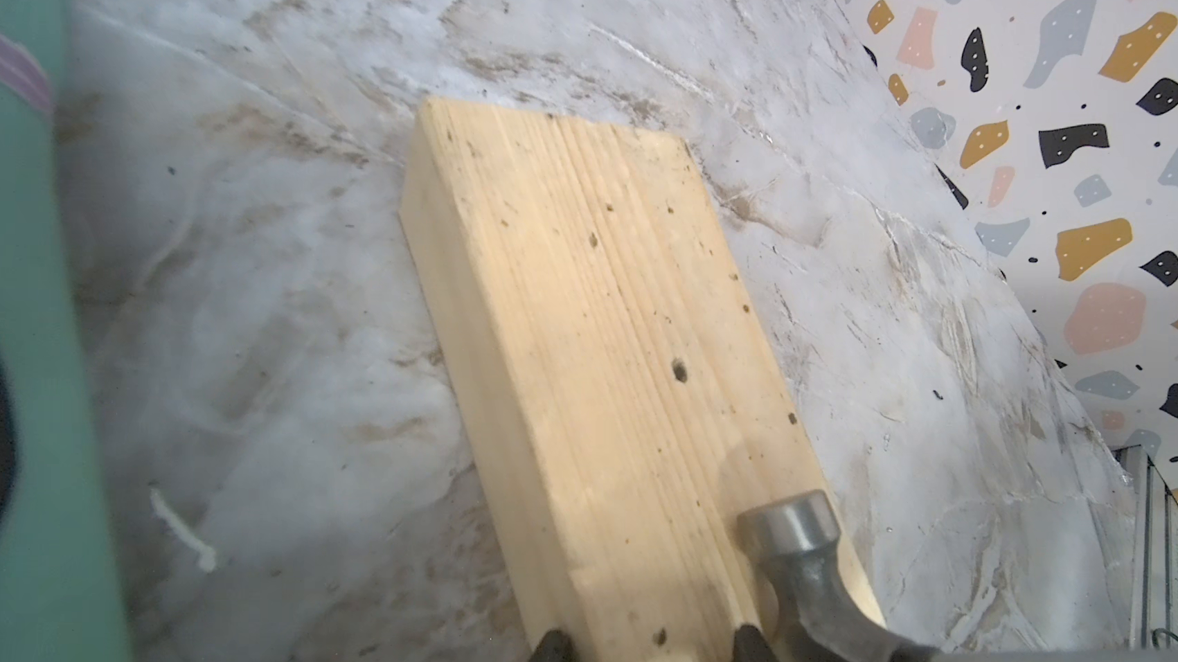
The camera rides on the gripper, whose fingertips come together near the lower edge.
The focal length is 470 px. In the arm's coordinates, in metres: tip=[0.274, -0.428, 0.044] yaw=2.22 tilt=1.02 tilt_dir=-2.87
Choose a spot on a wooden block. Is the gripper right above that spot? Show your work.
Wooden block: at (633, 426)
Where the gripper would land: (651, 652)
Offset right in the image ≈ -0.010 m
Offset up in the image ≈ 0.041 m
Image right, in the arm's axes = (cos(yaw), sin(yaw)) = (cos(2.22), sin(2.22)) = (-0.605, 0.797)
Image up, in the arm's axes = (-sin(yaw), cos(yaw)) = (-0.797, -0.605)
Move = offset right × image right + offset up × image up = -0.010 × (-0.605, 0.797) + 0.041 × (-0.797, -0.605) = (-0.027, -0.033) m
New position = tip + move = (0.274, -0.428) + (-0.027, -0.033) = (0.247, -0.461) m
Distance to move = √((-0.027)² + (-0.033)²) = 0.043 m
Lined up (within 0.02 m)? 0.043 ≥ 0.02, so no
